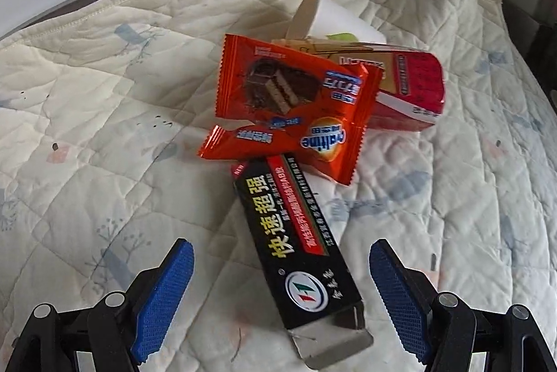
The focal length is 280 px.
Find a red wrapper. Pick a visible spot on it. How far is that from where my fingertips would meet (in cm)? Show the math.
Where the fingertips would meet: pixel (281, 242), depth ~ 13.1 cm
Red wrapper: pixel (308, 105), depth ~ 18.0 cm
Ahead = object depth - fingertip depth = 18.0 - 13.1 = 4.9 cm
Right of the fingertips ~ 1.7 cm
Down from the fingertips ~ -7.7 cm
Distance = sqrt(ahead**2 + right**2 + down**2) = sqrt(4.9**2 + 1.7**2 + (-7.7)**2) = 9.3 cm
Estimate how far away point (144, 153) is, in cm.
20.4
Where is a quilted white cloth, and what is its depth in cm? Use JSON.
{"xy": [80, 123], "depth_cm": 21.2}
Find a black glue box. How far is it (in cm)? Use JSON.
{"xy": [313, 288], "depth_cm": 13.4}
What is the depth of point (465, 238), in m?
0.175
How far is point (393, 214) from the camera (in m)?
0.185
